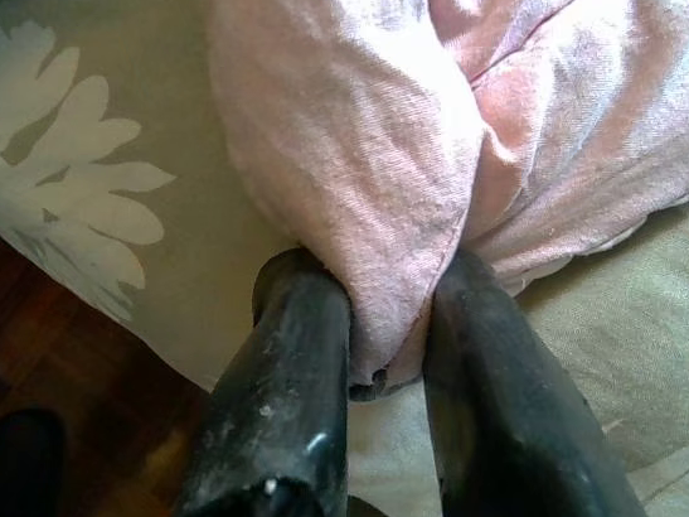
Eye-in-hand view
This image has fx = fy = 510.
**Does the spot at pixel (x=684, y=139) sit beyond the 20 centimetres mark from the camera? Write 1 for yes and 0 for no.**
0

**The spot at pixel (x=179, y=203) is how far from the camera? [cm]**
11.2 centimetres from the camera.

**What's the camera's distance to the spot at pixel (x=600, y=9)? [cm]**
I'd estimate 8.5 centimetres.

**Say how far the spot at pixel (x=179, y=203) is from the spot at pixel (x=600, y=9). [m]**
About 0.091 metres.

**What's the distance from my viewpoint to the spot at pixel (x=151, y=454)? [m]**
About 0.523 metres from the camera.

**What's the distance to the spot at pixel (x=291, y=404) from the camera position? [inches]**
2.2 inches, roughly.

